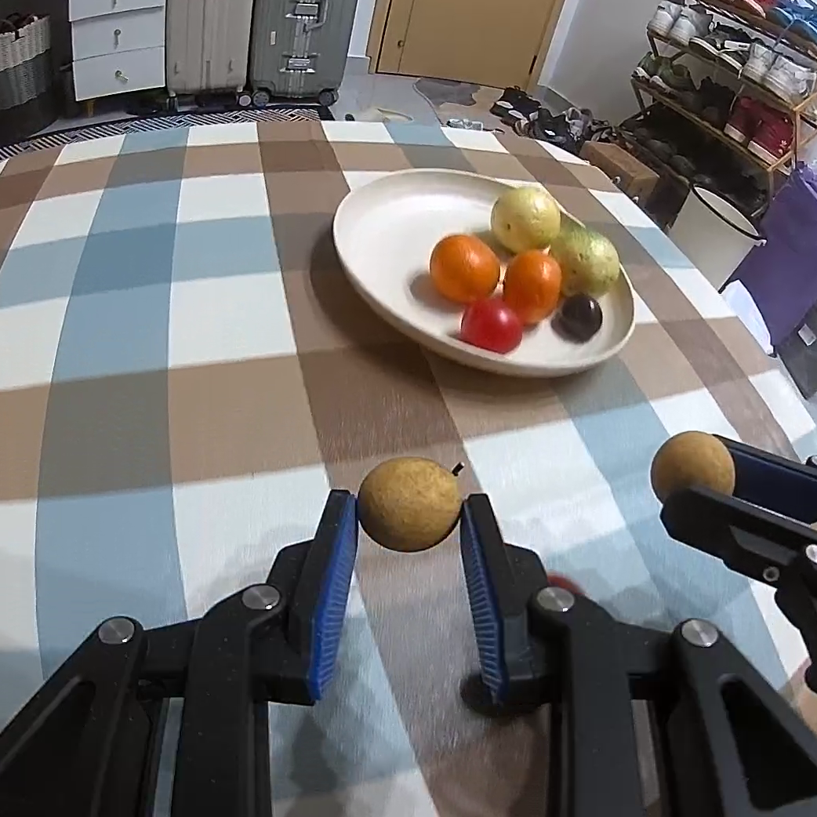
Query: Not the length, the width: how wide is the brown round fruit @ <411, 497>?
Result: Approx. 2.6 centimetres.
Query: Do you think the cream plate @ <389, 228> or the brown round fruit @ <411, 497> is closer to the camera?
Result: The brown round fruit.
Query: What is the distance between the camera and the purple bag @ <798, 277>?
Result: Approx. 98.9 centimetres.
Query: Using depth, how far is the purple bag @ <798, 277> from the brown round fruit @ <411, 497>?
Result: Approx. 142.1 centimetres.
